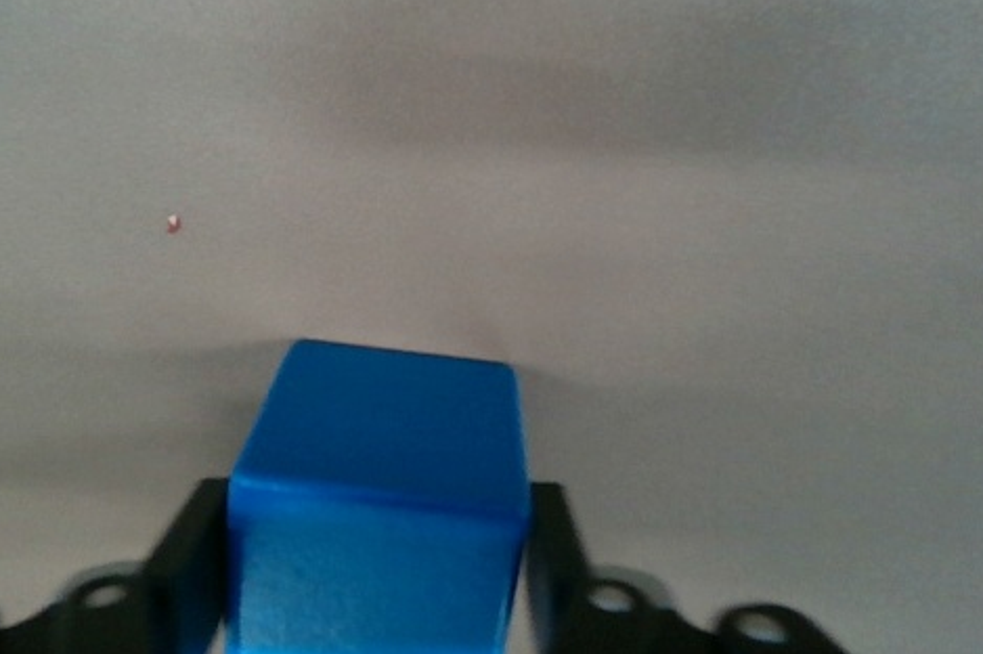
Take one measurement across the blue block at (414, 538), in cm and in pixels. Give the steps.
Physical size ≈ 4.8 cm
Endpoints: (226, 517), (520, 551)
Apparent size = sqrt((520 - 226)^2 + (551 - 517)^2) = 296 px
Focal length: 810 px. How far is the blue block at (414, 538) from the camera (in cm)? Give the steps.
Depth = focal length * physical size / apparent size = 810 * 4.8 / 296 = 13.1 cm
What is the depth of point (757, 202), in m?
0.164
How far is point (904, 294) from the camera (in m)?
0.170
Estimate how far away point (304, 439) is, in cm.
14.2
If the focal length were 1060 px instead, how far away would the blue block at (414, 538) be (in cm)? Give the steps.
Depth = focal length * physical size / apparent size = 1060 * 4.8 / 296 = 17.2 cm
